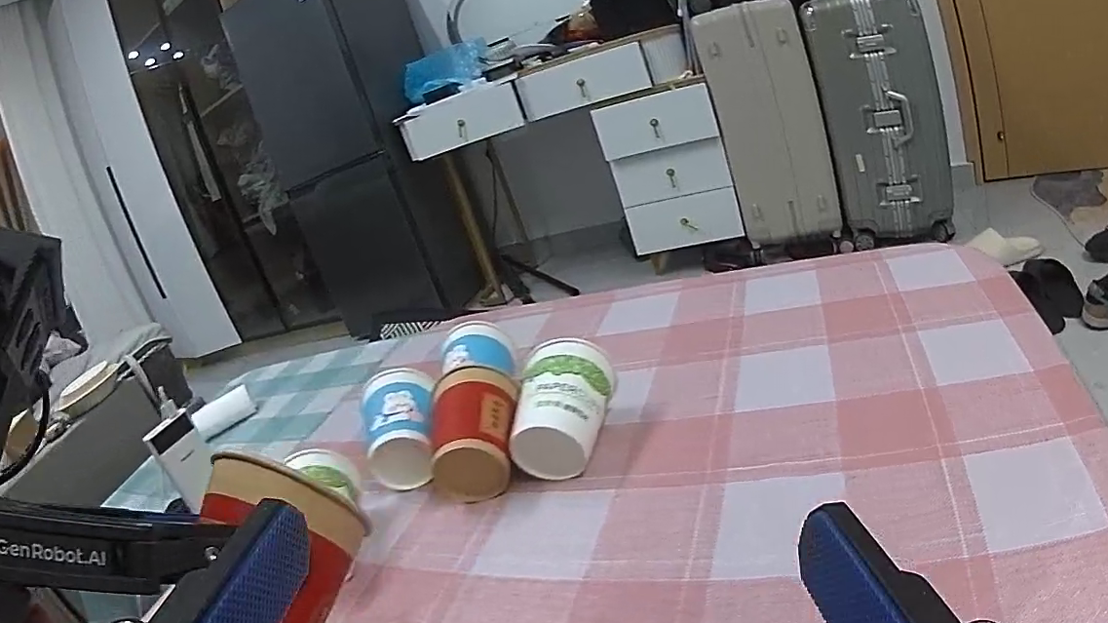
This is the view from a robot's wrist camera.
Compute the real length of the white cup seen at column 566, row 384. 10.4 cm
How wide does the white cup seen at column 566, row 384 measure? 6.1 cm
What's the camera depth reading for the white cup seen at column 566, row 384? 41.7 cm
